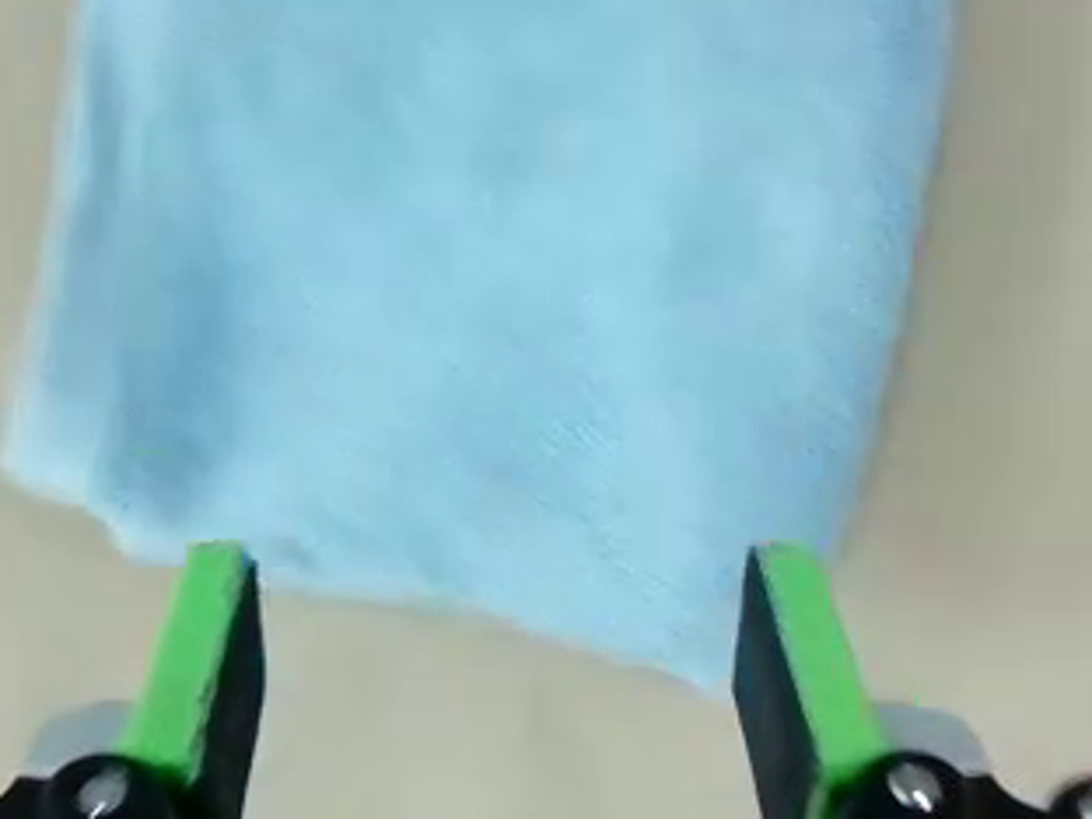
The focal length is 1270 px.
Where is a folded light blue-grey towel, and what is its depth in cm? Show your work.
Location: (502, 145)
Edges: (66, 110), (914, 236)
Apparent size = √((914 - 66)² + (236 - 110)²) = 857 px
True size ≈ 18.0 cm
Depth = focal length · true size / apparent size = 1270 · 18.0 / 857 = 26.7 cm
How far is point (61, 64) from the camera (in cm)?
27.4
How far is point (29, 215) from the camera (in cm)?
28.5
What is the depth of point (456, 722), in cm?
29.3
